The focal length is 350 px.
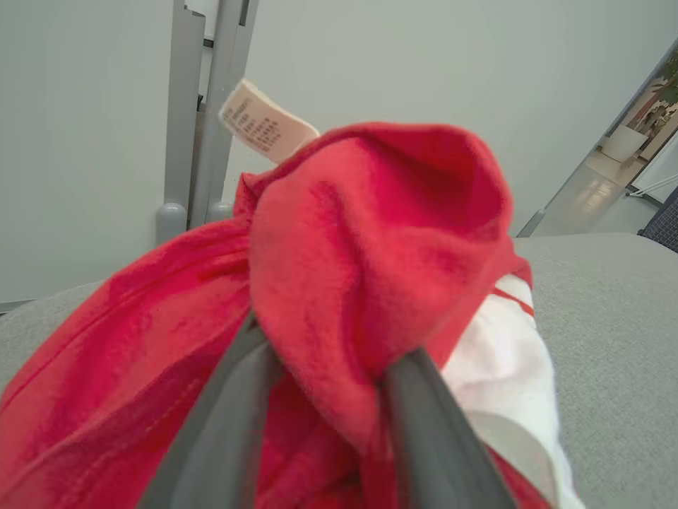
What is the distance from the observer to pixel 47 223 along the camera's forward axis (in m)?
0.388

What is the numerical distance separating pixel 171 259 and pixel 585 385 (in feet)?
0.928

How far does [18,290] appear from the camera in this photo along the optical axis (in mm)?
421

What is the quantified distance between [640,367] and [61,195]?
60.2cm

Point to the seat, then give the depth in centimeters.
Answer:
(638, 338), 33.2 centimeters

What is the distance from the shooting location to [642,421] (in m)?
0.241

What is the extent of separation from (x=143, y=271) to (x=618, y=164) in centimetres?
444.1

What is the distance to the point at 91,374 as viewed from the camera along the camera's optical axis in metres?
0.115

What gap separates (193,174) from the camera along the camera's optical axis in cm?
44.7

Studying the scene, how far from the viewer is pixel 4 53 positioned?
0.276 m

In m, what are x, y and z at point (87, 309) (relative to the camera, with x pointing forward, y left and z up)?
(0.126, 0.097, -0.021)

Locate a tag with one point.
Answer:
(265, 127)

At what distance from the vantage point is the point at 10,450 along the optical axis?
0.317 feet

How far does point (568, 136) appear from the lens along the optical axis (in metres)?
0.837

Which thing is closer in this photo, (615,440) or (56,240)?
(615,440)

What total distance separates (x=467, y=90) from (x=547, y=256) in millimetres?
314

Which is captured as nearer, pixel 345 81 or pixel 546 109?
pixel 345 81

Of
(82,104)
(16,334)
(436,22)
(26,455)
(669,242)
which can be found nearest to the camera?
(26,455)

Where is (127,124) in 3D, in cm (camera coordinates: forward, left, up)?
(36.6, 23.6, 14.5)
